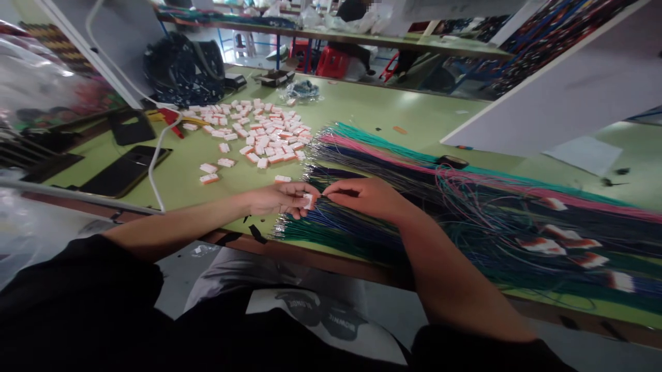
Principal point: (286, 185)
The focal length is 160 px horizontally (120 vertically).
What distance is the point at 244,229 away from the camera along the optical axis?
0.276m

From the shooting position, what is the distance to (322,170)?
349mm

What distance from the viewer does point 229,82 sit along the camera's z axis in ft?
1.857

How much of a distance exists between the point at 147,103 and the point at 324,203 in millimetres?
630

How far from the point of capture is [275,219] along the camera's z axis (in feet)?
0.939

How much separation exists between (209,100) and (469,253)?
75.8 centimetres

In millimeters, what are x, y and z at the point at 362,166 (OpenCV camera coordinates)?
(174, -57, 375)

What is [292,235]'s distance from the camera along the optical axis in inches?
10.73

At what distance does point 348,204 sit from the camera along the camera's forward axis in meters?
0.217

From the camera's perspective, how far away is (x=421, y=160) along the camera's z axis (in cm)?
40.8

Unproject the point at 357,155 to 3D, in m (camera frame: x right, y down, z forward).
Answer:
(0.171, -0.093, 0.391)

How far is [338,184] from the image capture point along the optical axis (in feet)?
0.755

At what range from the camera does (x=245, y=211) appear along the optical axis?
25.6cm

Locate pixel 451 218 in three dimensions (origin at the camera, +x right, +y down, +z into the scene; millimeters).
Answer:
(288, 78, 285)
